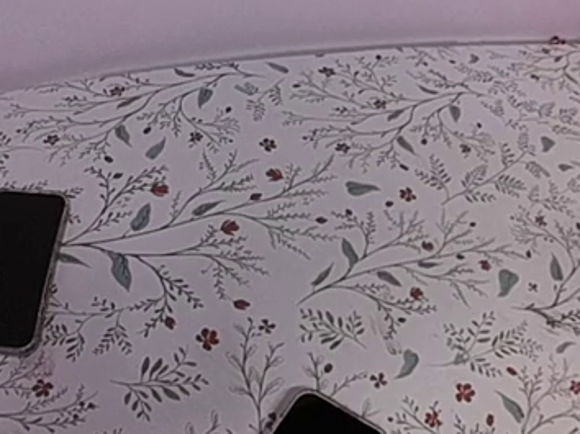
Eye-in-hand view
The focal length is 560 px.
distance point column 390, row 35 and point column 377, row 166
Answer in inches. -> Looks like 9.9 in.
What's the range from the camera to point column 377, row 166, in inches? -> Its depth is about 21.3 in.
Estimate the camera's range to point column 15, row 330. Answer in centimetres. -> Roughly 37.4 cm.
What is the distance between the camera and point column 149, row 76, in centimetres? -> That's 58.3 cm.
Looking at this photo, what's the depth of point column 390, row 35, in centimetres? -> I'd estimate 70.0 cm.
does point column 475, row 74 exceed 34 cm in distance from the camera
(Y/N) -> Y
